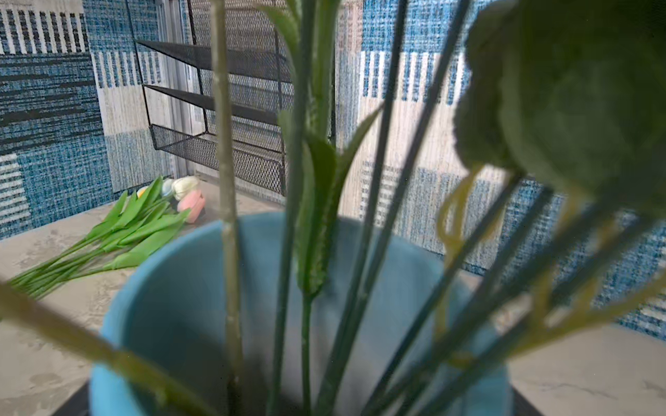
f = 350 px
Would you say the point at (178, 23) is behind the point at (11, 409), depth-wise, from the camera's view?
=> yes
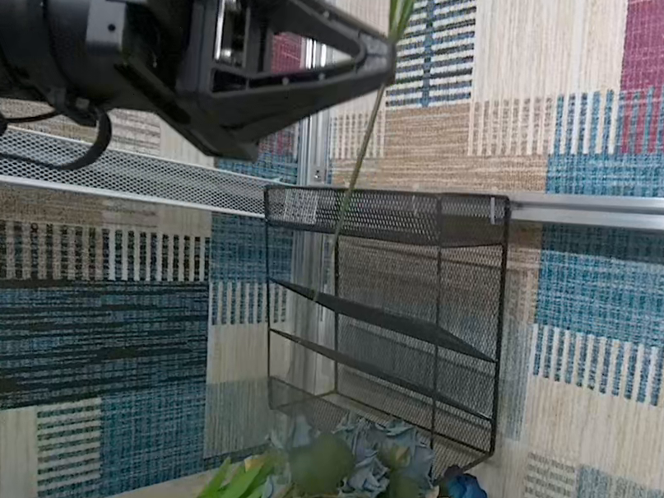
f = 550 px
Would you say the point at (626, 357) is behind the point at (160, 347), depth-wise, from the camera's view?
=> no
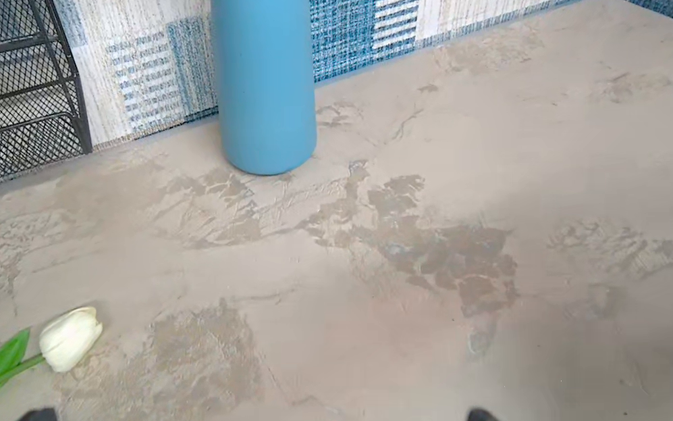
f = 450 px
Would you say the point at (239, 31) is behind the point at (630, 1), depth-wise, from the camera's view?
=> no
